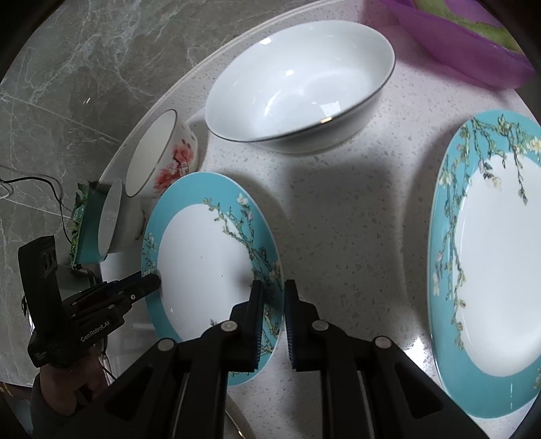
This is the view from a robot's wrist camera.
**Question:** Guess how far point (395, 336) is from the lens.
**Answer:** Roughly 10.2 cm.

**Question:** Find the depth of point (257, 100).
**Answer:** Roughly 17.5 cm.

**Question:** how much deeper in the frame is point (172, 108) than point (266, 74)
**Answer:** Roughly 7.7 cm.

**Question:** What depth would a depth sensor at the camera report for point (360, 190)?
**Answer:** Roughly 13.1 cm.

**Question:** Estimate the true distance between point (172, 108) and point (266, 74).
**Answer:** Roughly 16.3 cm.

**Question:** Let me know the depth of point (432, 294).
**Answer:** Roughly 7.0 cm.

